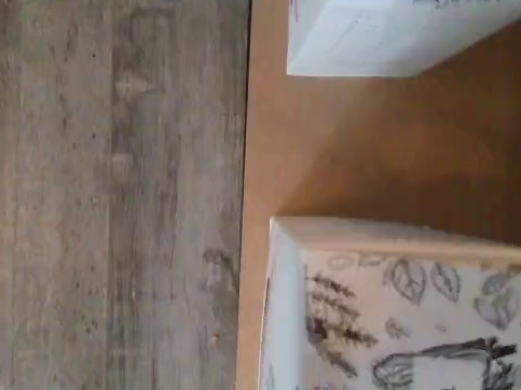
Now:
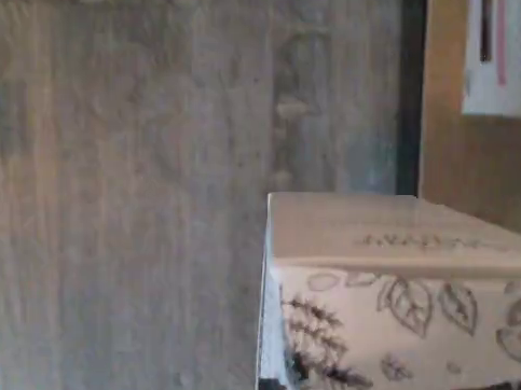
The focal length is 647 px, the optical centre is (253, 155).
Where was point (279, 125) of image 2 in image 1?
[118, 103]
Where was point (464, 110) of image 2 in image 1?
[288, 71]
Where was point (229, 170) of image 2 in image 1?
[61, 152]
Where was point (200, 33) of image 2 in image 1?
[33, 5]
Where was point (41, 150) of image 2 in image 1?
out of view
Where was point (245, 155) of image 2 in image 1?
[79, 136]
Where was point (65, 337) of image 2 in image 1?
out of view
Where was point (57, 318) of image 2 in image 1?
out of view
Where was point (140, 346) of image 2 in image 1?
out of view
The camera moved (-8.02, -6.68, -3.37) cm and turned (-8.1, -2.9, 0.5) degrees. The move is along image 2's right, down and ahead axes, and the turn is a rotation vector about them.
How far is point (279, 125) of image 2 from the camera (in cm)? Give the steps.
Match in image 1: (118, 103)
Lens distortion: small
With the camera's turn undone = (118, 103) rotated by (8.1, 2.9, -0.5) degrees = (149, 11)
Disparity in x = 149 - 279 = -130 px
Pixels from centre = 149 - 253 = -104 px
Depth = (focal length · move right - pixels from centre · move ahead) / disparity = (647 · (-8.02) - (-104) · (-3.37)) / (-130) = (-5188.94 - 350.48) / (-130) = -5539.42 / (-130) = 42.6 cm
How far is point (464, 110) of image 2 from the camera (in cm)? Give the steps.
Match in image 1: (288, 71)
Lens distortion: small
With the camera's turn undone = (288, 71) rotated by (8.1, 2.9, -0.5) degrees = (321, -25)
Disparity in x = 321 - 464 = -143 px
Pixels from centre = 321 - 253 = 68 px
Depth = (focal length · move right - pixels from centre · move ahead) / disparity = (647 · (-8.02) - 68 · (-3.37)) / (-143) = (-5188.94 - (-229.16)) / (-143) = -4959.78 / (-143) = 34.7 cm
